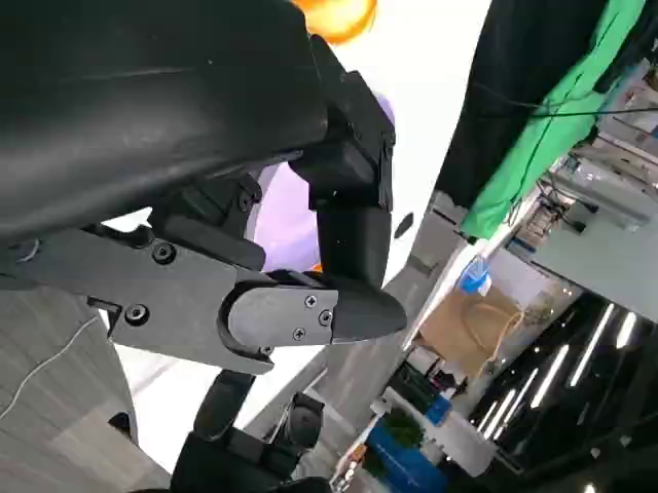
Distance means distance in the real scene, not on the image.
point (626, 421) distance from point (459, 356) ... 3.6 meters
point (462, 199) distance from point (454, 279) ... 0.4 meters
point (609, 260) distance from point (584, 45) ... 0.8 meters
